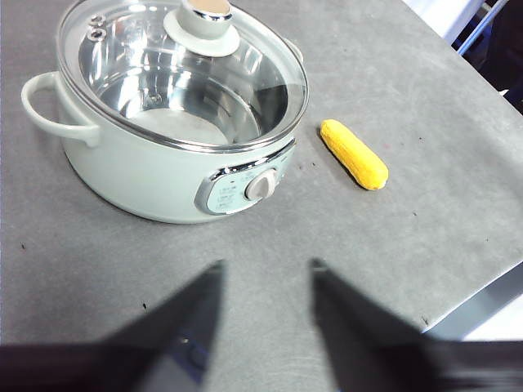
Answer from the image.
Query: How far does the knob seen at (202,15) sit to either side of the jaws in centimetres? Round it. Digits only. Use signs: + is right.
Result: -5
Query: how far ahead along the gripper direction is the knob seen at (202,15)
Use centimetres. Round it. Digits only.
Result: 23
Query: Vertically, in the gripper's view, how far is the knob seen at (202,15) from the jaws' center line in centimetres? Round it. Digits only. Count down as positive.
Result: -11
